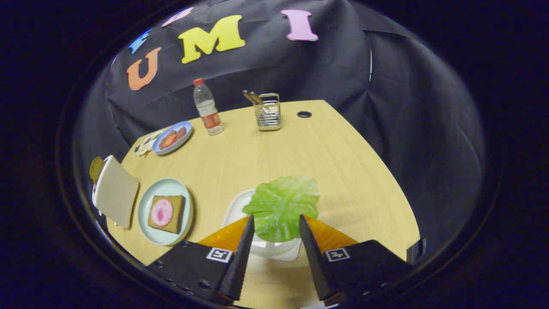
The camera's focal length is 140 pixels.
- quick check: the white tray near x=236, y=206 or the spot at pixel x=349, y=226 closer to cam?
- the spot at pixel x=349, y=226
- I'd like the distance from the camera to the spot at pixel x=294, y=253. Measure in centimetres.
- 16 cm
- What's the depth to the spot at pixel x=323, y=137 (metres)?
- 0.39 m
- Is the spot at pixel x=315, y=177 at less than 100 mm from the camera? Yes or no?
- no
